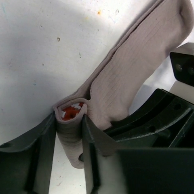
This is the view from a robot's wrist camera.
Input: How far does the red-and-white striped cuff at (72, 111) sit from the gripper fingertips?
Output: 0.6 cm
